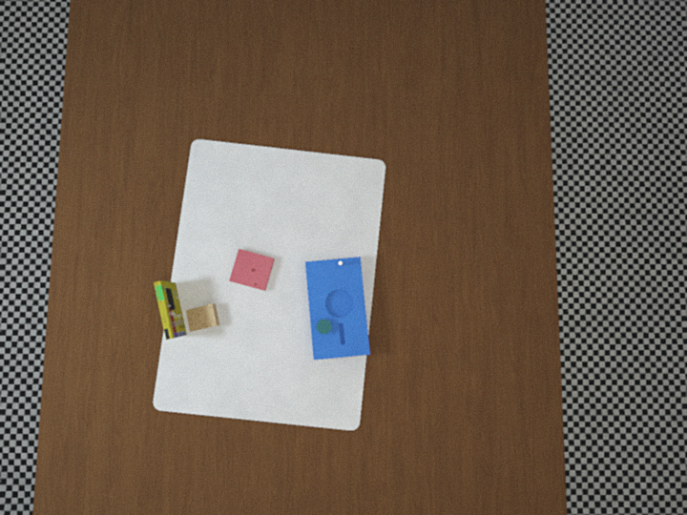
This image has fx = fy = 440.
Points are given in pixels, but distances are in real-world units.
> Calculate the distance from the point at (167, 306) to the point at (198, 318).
About 7.2 cm
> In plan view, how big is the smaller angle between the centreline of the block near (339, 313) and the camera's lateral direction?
About 85 degrees
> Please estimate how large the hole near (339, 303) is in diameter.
About 5.1 cm
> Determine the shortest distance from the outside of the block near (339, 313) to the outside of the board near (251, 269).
About 5.9 cm
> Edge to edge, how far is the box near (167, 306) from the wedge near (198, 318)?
About 0.6 cm
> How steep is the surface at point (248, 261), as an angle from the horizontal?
About 0 degrees
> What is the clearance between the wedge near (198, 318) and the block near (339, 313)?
About 16.9 cm
